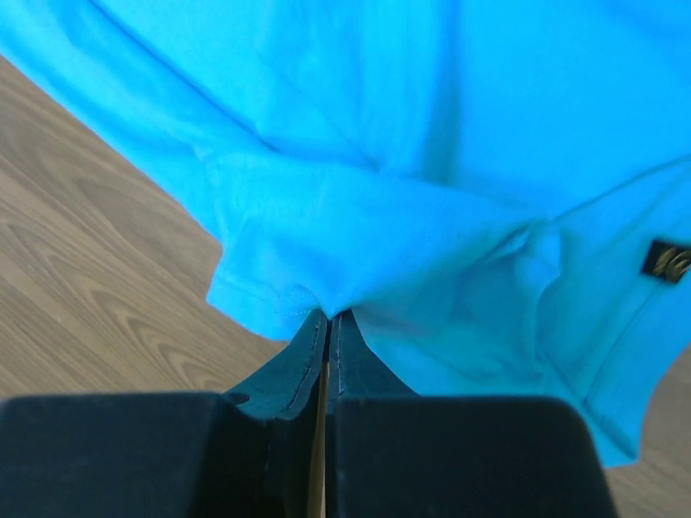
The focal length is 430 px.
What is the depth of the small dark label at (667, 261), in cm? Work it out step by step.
Real span: about 1.4 cm
Edges: (662, 278), (674, 243)
Span in pixels = sqrt((674 - 662)^2 + (278 - 243)^2) = 37 px
Depth = focal length * real span / span in pixels = 430 * 1.4 / 37 = 16.3 cm
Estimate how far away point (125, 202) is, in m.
0.268
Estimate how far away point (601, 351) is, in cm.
18.1
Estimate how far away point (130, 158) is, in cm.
24.8
